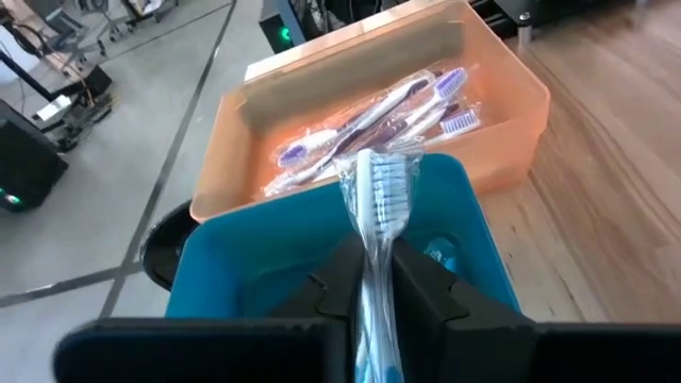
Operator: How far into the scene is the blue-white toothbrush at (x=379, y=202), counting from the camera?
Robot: Around 10.7 cm
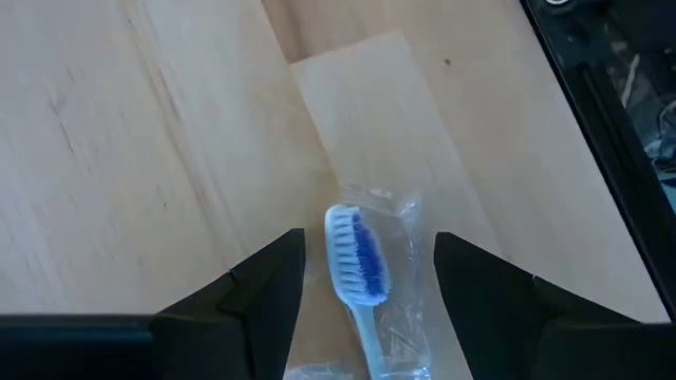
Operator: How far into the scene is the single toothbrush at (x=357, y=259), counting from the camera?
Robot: Around 10.9 cm
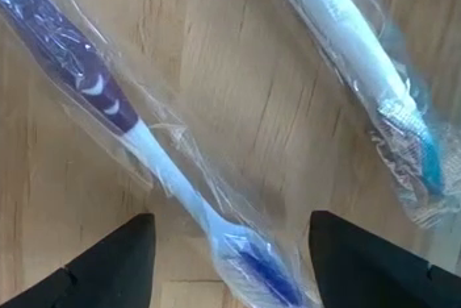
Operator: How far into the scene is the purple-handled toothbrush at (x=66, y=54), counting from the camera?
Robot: Around 9.5 cm
